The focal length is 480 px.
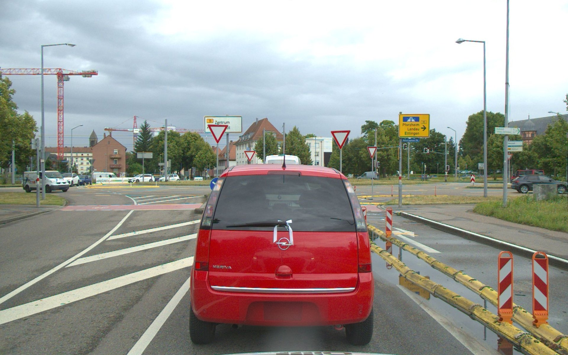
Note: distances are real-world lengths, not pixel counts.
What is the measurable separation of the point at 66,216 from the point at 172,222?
6311 mm

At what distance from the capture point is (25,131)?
33132mm

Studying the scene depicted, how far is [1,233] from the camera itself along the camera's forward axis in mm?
14040

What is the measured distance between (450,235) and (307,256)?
9975 millimetres

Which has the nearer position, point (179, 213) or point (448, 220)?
point (448, 220)

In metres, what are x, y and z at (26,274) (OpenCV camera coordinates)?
(-4.27, 1.55, 7.78)

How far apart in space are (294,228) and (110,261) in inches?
224

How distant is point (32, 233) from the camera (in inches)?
538

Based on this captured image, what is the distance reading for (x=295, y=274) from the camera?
3.86m

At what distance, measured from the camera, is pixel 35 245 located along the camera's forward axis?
36.8 feet

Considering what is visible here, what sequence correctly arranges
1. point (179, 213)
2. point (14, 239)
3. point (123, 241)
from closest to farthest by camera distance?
point (123, 241)
point (14, 239)
point (179, 213)

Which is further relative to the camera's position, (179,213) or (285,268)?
(179,213)

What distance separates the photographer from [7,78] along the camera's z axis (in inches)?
1337

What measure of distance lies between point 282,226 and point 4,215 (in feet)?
62.1

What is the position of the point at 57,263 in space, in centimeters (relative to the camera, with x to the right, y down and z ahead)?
(-414, 152, 857)

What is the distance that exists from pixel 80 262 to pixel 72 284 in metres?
1.95

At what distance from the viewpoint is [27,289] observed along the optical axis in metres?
6.68

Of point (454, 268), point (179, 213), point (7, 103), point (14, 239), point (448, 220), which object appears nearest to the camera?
point (454, 268)

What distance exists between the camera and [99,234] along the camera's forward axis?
42.6 ft

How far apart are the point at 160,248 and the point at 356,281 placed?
7.07 meters

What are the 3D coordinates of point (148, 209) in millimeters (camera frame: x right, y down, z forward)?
(-6576, 1548, 22392)

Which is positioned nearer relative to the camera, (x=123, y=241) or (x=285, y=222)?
(x=285, y=222)

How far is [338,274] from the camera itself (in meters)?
3.90
